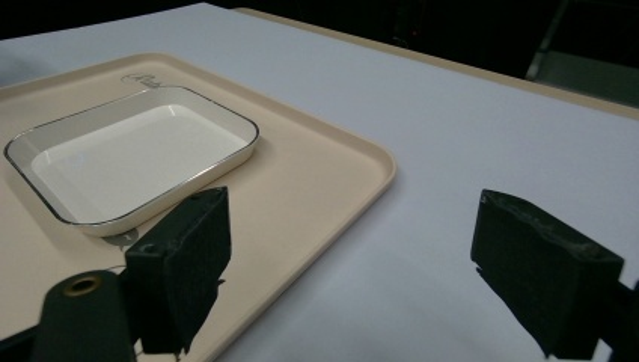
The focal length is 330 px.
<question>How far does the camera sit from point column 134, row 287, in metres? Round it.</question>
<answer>0.06 metres</answer>
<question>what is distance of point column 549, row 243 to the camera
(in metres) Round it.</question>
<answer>0.07 metres</answer>
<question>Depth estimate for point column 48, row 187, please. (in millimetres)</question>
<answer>242 millimetres</answer>
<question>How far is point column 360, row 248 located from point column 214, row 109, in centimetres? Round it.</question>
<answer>20 centimetres</answer>
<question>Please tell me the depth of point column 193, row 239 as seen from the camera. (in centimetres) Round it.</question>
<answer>7 centimetres</answer>
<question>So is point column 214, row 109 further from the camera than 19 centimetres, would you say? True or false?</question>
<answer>True</answer>
